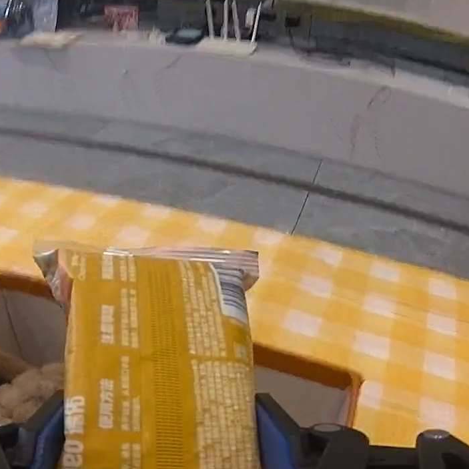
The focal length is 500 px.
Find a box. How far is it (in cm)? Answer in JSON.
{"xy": [333, 378], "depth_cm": 23.0}
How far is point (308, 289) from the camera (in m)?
0.445
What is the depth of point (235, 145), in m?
1.671
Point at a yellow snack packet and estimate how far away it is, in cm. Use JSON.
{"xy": [159, 388], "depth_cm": 12.1}
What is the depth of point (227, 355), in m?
0.132
